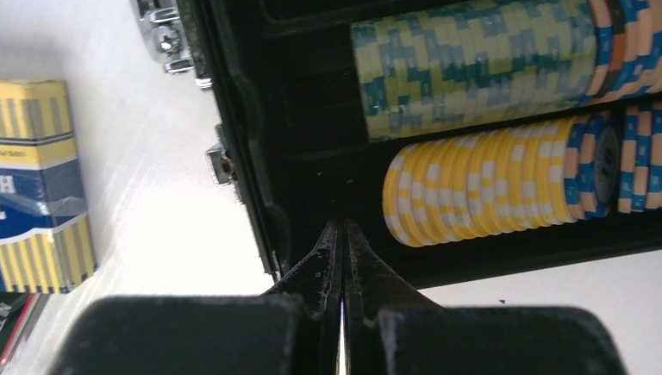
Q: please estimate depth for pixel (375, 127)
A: 0.111 metres
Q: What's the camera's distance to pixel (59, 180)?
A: 0.159 metres
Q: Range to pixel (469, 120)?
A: 0.112 metres
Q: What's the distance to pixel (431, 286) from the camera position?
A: 0.135 metres
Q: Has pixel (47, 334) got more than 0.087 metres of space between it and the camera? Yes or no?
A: yes
